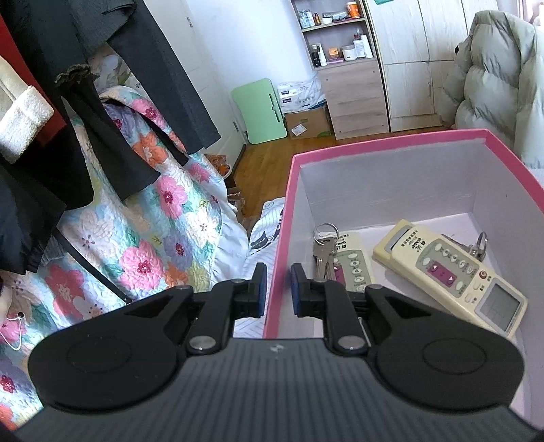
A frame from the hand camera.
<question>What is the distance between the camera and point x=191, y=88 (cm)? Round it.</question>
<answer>73 cm</answer>
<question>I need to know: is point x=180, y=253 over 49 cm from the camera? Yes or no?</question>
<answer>Yes</answer>
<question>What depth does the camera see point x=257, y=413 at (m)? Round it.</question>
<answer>0.04 m</answer>
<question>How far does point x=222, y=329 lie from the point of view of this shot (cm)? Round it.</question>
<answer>6 cm</answer>
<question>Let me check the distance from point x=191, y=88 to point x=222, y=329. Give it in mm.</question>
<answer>825 mm</answer>
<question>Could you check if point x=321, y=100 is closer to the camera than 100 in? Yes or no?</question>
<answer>Yes</answer>
